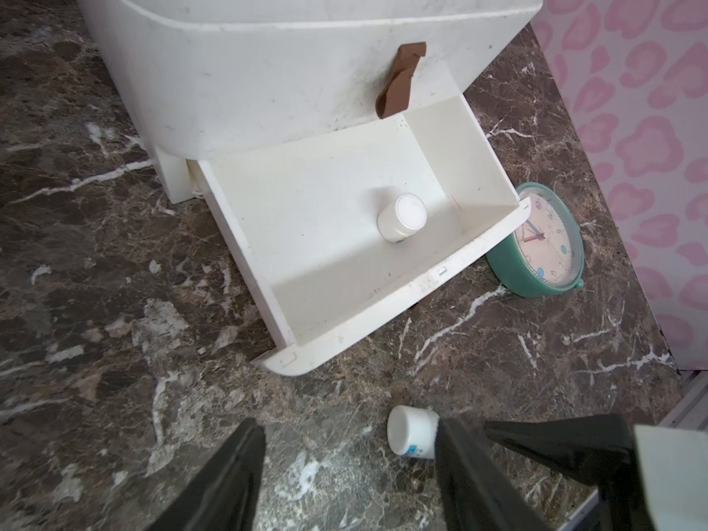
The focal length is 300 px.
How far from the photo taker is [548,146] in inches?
18.16

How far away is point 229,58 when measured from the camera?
116mm

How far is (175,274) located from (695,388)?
2.363ft

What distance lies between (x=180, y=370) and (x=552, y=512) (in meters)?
0.37

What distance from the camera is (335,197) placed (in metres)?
0.28

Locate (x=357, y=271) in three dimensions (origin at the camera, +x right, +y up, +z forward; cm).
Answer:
(0.3, -0.5, 26.6)

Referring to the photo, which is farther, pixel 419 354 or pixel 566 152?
pixel 566 152

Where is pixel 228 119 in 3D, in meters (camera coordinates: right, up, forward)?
(-0.062, 0.067, 0.144)

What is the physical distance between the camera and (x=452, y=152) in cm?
30.2

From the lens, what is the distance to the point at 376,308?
0.619 feet

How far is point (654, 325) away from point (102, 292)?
0.69 m

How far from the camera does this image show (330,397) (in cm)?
23.8

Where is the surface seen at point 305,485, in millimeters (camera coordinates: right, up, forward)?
(-35, -150, 216)

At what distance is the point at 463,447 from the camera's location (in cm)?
8.0

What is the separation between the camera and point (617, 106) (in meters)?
0.53

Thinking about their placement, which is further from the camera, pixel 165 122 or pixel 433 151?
pixel 433 151

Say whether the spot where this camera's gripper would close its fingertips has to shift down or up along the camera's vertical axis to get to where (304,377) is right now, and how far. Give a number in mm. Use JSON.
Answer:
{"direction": "down", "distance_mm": 32}

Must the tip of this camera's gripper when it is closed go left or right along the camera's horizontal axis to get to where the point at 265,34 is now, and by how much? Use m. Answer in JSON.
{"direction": "left", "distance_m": 0.033}

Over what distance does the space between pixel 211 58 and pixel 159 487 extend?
225 millimetres

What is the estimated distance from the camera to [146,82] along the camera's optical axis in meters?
0.12

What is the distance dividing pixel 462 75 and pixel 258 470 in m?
0.28

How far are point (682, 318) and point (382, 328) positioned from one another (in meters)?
0.57

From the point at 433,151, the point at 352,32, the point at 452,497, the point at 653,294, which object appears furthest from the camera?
the point at 653,294

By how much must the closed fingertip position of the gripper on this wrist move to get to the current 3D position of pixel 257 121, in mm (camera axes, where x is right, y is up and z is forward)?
(-50, 121, 61)

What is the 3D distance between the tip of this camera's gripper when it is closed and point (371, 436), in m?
0.17

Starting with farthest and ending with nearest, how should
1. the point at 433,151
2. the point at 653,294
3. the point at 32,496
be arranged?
the point at 653,294, the point at 433,151, the point at 32,496

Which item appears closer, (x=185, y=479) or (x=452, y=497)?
(x=452, y=497)
